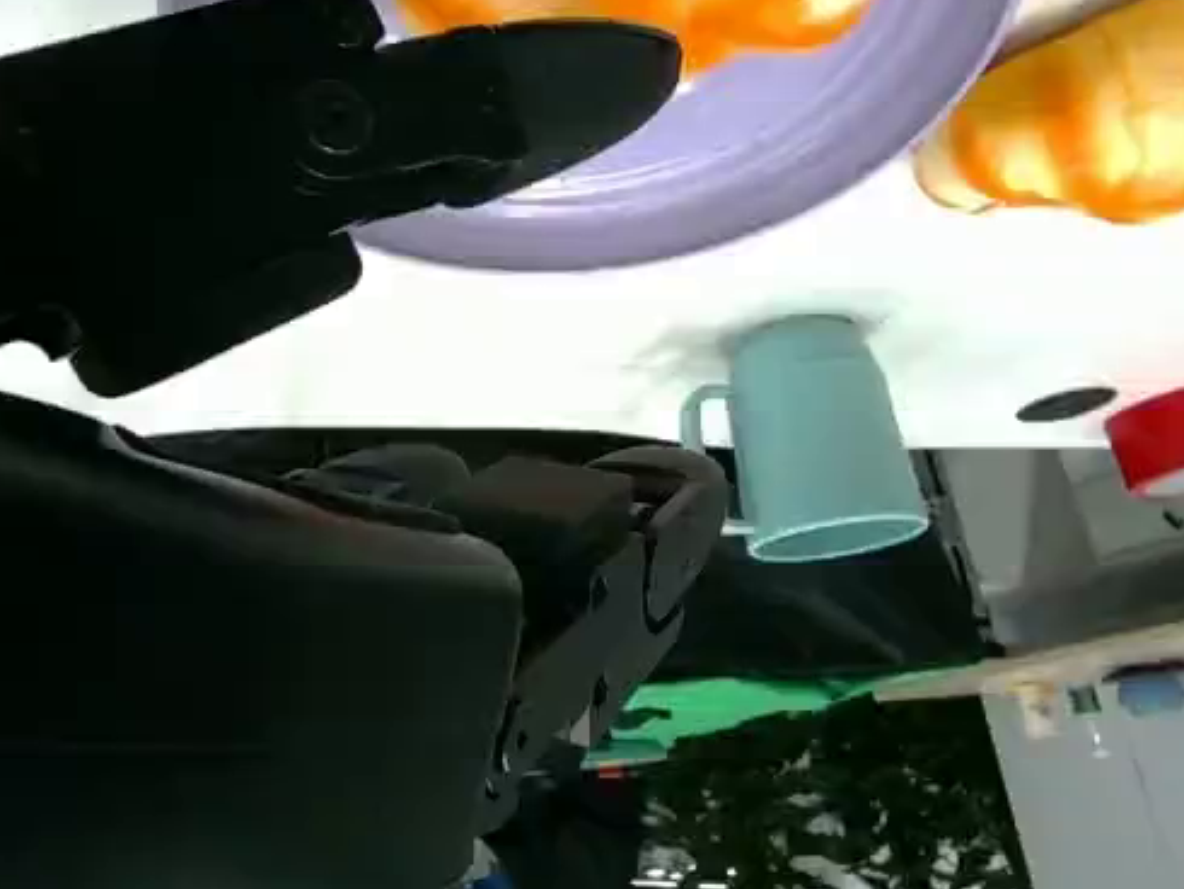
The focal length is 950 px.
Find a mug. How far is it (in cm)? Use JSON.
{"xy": [827, 484], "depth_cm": 39.5}
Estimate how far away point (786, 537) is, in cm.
43.4
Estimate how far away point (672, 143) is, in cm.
28.3
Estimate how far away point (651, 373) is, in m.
0.464
